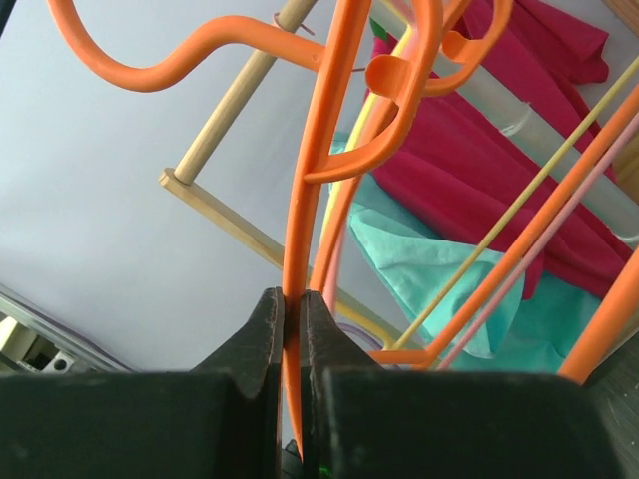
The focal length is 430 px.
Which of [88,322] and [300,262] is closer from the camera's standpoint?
[300,262]

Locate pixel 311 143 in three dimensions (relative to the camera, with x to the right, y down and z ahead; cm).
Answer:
(-0.2, -2.5, 11.0)

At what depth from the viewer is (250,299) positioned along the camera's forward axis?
2.668 feet

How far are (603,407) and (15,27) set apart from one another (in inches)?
37.91

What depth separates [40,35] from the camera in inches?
25.36

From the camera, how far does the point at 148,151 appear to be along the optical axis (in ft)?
2.347

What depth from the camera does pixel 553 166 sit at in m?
0.278

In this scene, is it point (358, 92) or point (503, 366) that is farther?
point (358, 92)

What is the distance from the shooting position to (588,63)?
0.642m

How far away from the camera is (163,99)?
0.685m

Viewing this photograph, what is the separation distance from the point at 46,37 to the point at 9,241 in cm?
37.5

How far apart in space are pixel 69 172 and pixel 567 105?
0.778 m

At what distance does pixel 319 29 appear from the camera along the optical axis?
63.6 centimetres

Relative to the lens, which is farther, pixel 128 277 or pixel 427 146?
pixel 128 277

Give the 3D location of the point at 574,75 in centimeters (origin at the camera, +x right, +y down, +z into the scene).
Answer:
(36.9, -23.8, 64.1)

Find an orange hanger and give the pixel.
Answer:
(314,170)

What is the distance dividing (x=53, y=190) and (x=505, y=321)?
0.742m

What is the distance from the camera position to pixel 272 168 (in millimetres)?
726
